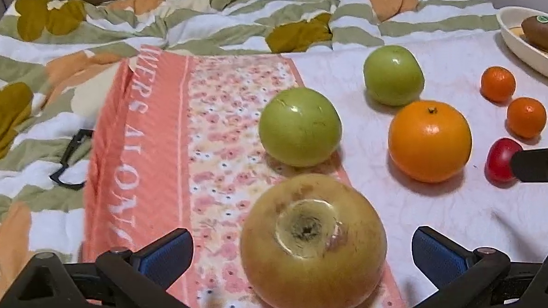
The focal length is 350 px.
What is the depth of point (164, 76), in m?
0.345
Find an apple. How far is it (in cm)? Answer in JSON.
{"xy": [314, 240], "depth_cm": 13.8}
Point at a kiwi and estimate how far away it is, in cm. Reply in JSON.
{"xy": [544, 32], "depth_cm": 35.0}
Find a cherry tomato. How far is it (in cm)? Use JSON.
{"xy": [498, 171], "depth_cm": 21.5}
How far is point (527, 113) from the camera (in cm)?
24.0
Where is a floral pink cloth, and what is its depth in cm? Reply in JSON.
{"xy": [178, 153], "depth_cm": 25.5}
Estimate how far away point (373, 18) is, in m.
0.825
